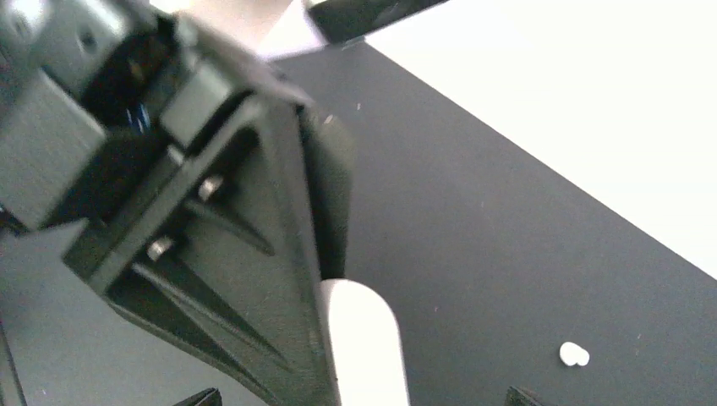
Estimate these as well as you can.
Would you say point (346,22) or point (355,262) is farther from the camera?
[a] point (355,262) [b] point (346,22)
a
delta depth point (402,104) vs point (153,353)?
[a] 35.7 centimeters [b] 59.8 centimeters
a
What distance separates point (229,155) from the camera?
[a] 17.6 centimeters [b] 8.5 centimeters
b
